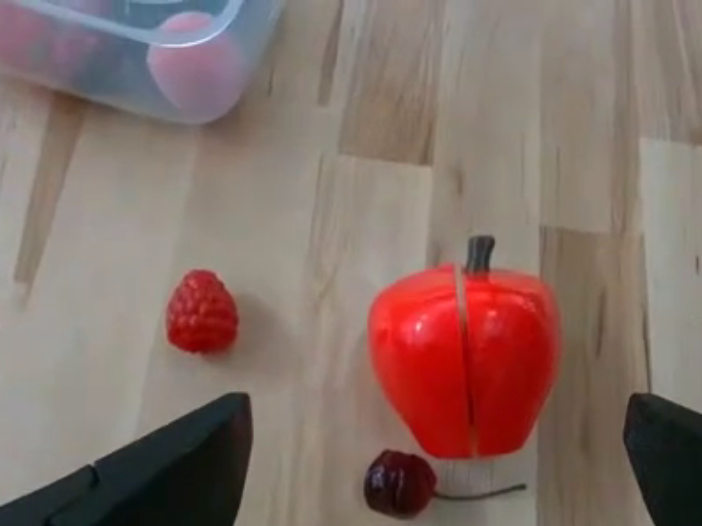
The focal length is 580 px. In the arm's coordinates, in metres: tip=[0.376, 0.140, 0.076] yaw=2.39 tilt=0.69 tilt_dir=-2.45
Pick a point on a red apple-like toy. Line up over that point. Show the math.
Red apple-like toy: at (461, 362)
Going straight down, the gripper lands at: (409, 461)
Offset right in the image ≈ 0.011 m
Offset up in the image ≈ 0.023 m
Image right, in the arm's axes = (cos(yaw), sin(yaw)) = (cos(2.39), sin(2.39)) = (-0.731, 0.683)
Image up, in the arm's axes = (-sin(yaw), cos(yaw)) = (-0.683, -0.731)
Move = offset right · image right + offset up · image up = 0.011 · (-0.731, 0.683) + 0.023 · (-0.683, -0.731) = (-0.024, -0.009) m
New position = tip + move = (0.376, 0.140) + (-0.024, -0.009) = (0.352, 0.131) m
Distance to move = √((-0.024)² + (-0.009)²) = 0.026 m
Lined up already (within 0.02 m)? 0.026 ≥ 0.02, so no
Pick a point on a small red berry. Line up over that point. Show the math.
Small red berry: at (202, 310)
Going straight down, the gripper lands at: (409, 461)
Offset right in the image ≈ -0.065 m
Offset up in the image ≈ 0.045 m
Image right, in the arm's axes = (cos(yaw), sin(yaw)) = (cos(2.39), sin(2.39)) = (-0.731, 0.683)
Image up, in the arm's axes = (-sin(yaw), cos(yaw)) = (-0.683, -0.731)
Move = offset right · image right + offset up · image up = -0.065 · (-0.731, 0.683) + 0.045 · (-0.683, -0.731) = (0.017, -0.077) m
New position = tip + move = (0.376, 0.140) + (0.017, -0.077) = (0.393, 0.063) m
Distance to move = √(0.017² + (-0.077)²) = 0.079 m
Lined up already (within 0.02 m)? 0.079 ≥ 0.02, so no
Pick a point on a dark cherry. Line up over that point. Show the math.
Dark cherry: at (399, 482)
Going straight down, the gripper lands at: (409, 461)
Offset right in the image ≈ -0.002 m
Offset up in the image ≈ -0.006 m
Image right, in the arm's axes = (cos(yaw), sin(yaw)) = (cos(2.39), sin(2.39)) = (-0.731, 0.683)
Image up, in the arm's axes = (-sin(yaw), cos(yaw)) = (-0.683, -0.731)
Move = offset right · image right + offset up · image up = -0.002 · (-0.731, 0.683) + (-0.006) · (-0.683, -0.731) = (0.006, 0.003) m
New position = tip + move = (0.376, 0.140) + (0.006, 0.003) = (0.382, 0.143) m
Distance to move = √(0.006² + 0.003²) = 0.007 m
Lined up already (within 0.02 m)? 0.007 < 0.02, so yes
